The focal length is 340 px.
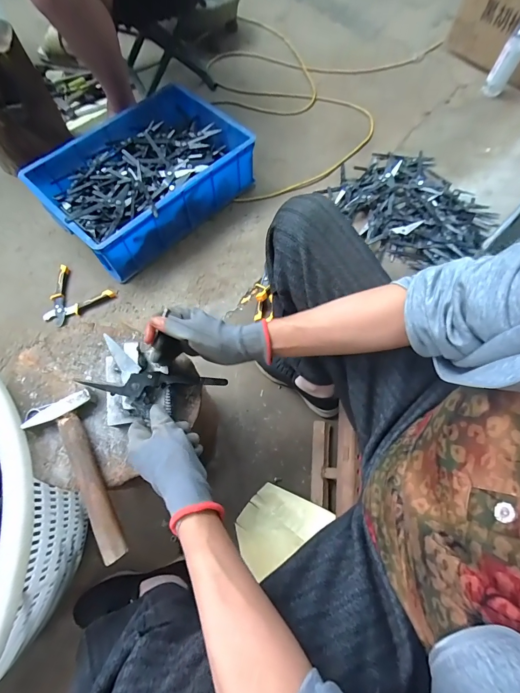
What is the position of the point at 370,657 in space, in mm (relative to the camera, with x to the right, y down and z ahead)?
(101, 283, 306)

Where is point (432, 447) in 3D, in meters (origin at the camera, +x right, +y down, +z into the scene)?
(0.141, 0.082, 0.274)

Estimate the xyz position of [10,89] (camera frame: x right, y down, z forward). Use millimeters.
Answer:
(-600, -617, 811)

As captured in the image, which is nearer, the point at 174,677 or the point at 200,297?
the point at 174,677

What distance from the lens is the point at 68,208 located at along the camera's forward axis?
89.8 centimetres

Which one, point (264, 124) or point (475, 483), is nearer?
point (475, 483)

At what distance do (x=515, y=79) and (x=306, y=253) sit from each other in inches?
50.66

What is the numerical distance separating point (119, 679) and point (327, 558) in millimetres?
219

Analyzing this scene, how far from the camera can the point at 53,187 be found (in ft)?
2.94

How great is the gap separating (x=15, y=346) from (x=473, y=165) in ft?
4.56

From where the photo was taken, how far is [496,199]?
37.96 inches

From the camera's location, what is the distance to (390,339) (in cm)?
38.4

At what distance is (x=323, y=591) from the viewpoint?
0.35 m

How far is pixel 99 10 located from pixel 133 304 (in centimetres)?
63.5

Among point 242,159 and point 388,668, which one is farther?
point 242,159

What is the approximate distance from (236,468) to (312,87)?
4.029 feet

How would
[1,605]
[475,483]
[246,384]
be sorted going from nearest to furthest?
[475,483] → [1,605] → [246,384]

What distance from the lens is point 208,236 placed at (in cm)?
95.4

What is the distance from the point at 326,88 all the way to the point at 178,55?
49.4 centimetres

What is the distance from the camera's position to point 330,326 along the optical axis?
0.39 m

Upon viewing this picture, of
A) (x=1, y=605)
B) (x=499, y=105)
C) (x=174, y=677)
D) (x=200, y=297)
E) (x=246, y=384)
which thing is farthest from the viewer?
(x=499, y=105)

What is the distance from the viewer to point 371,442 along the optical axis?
1.453ft

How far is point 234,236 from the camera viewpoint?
0.95 meters
